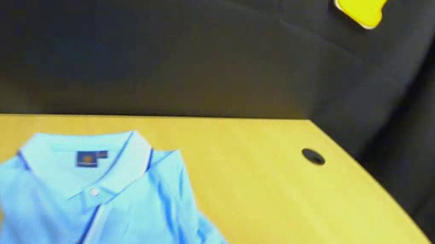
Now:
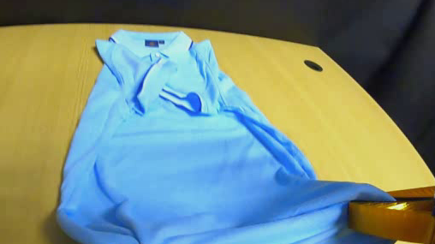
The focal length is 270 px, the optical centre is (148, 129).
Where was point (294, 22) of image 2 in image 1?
[290, 95]
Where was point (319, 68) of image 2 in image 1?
[321, 158]
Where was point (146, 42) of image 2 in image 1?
[79, 157]
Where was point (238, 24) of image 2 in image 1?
[217, 105]
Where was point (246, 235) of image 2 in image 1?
out of view
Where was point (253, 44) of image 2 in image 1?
[237, 136]
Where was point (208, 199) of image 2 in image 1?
out of view
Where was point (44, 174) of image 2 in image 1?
out of view
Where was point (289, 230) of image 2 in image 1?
out of view
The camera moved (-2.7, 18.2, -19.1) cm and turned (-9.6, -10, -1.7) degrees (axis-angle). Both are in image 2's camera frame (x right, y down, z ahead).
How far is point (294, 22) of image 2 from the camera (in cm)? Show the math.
In image 1: (290, 95)
Lens distortion: too large to triangulate
Depth ≈ 60.0 cm
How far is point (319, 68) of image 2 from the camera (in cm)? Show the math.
In image 1: (321, 158)
Lens distortion: too large to triangulate
Depth ≈ 58.1 cm
